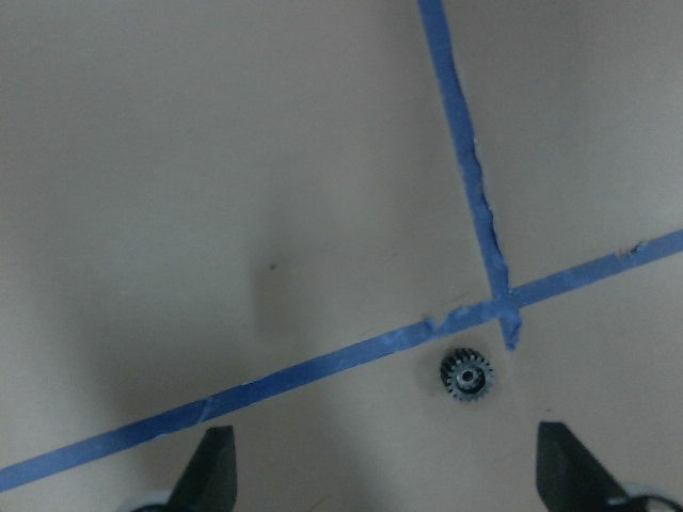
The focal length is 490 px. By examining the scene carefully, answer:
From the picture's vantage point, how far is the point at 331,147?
0.206 m

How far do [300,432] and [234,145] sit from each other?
0.421 ft

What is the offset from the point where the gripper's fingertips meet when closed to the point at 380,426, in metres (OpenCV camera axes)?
(0.004, 0.019, 0.065)

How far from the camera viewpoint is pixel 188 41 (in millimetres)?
196

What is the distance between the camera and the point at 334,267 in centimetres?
21.3

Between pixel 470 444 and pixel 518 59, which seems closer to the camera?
pixel 518 59

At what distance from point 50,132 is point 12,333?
0.084m

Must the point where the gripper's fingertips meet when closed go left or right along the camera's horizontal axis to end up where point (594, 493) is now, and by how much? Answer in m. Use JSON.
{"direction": "right", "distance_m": 0.044}

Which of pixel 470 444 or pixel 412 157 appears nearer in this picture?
pixel 412 157

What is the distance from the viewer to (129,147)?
0.653ft

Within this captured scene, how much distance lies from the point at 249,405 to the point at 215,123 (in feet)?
0.399

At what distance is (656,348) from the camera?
233 mm

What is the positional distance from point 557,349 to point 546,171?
0.082 metres

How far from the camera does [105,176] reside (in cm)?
20.0

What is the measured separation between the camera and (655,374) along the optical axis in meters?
0.235

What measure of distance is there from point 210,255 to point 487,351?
130 millimetres

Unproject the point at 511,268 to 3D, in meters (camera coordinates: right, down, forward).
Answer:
(0.075, 0.005, 0.221)

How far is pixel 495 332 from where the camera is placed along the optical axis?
0.735 ft

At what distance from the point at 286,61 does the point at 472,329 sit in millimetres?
140

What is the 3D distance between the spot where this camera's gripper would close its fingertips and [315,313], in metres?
0.069

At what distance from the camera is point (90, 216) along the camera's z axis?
201 millimetres

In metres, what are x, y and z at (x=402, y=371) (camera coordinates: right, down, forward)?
(0.026, 0.051, 0.223)

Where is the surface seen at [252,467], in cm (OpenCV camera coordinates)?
(-4.1, 9.4, 22.2)

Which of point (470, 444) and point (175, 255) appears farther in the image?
point (470, 444)

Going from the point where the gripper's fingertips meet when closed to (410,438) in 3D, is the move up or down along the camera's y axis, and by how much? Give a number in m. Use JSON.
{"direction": "down", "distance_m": 0.026}
